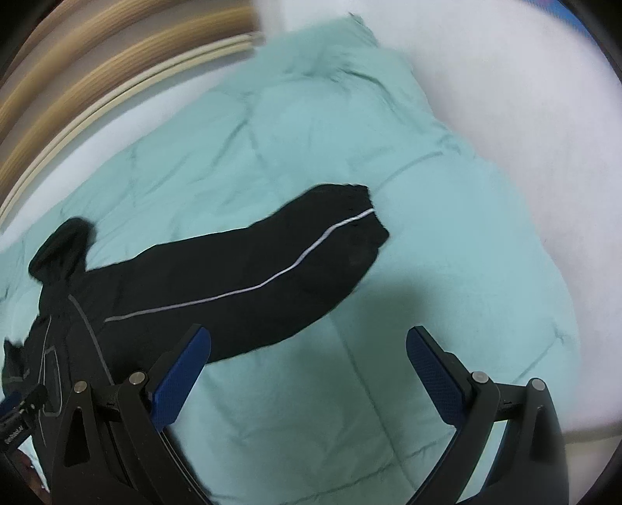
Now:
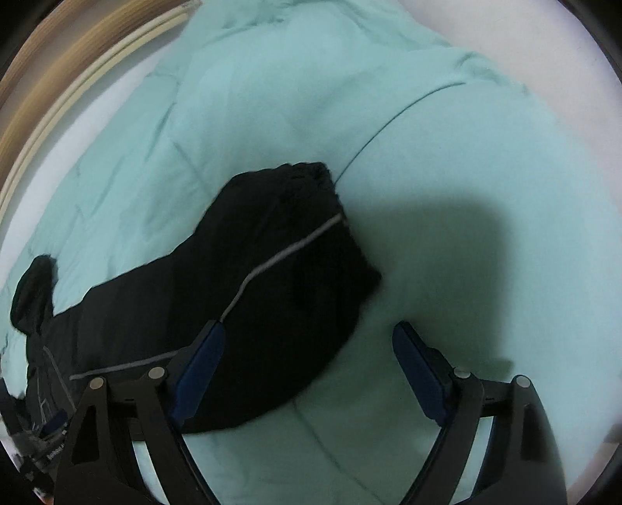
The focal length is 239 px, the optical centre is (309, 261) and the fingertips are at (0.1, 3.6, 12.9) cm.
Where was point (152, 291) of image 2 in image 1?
[228, 250]
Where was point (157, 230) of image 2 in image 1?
[229, 212]
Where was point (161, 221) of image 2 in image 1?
[235, 206]
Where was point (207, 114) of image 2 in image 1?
[282, 140]
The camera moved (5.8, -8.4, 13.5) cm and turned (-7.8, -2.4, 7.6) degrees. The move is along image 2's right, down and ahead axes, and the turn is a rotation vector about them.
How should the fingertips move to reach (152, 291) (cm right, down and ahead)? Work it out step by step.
In image 1: (228, 250)
Lens distortion: too large to triangulate
Depth by eye ≈ 22.1 cm
Right of the camera ≈ -17.5 cm
Down from the camera ≈ 3.3 cm
From the fingertips = (right, down, depth) - fingertips = (-17.5, 3.3, 22.1) - (0.1, 3.6, 12.9) = (-17.6, -0.3, 9.2) cm
Is that point where the fingertips would close? no
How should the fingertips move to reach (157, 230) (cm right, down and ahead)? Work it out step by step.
In image 1: (229, 212)
Lens distortion: too large to triangulate
Depth by eye ≈ 25.4 cm
Right of the camera ≈ -19.1 cm
Down from the camera ≈ -3.8 cm
From the fingertips = (right, down, depth) - fingertips = (-19.1, -3.8, 25.4) - (0.1, 3.6, 12.9) = (-19.2, -7.4, 12.5) cm
Is that point where the fingertips would close? no
